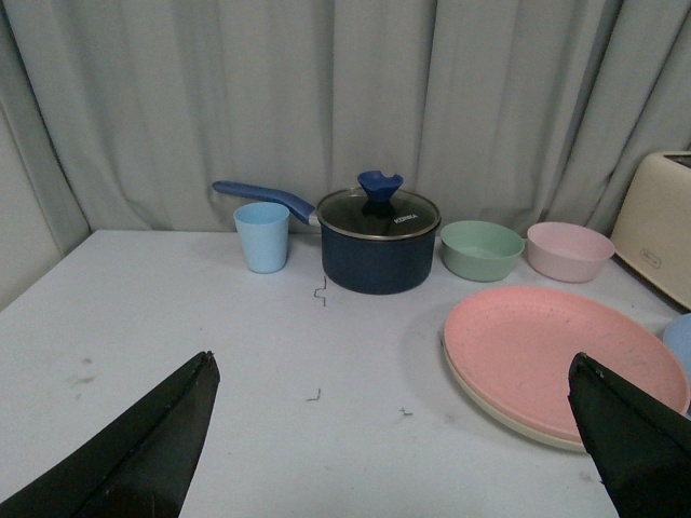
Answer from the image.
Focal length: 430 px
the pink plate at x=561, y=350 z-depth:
18.6 in
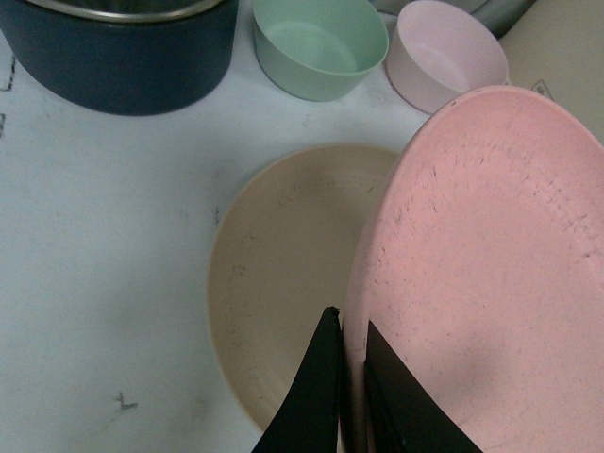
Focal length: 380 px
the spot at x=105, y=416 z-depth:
7.7 in
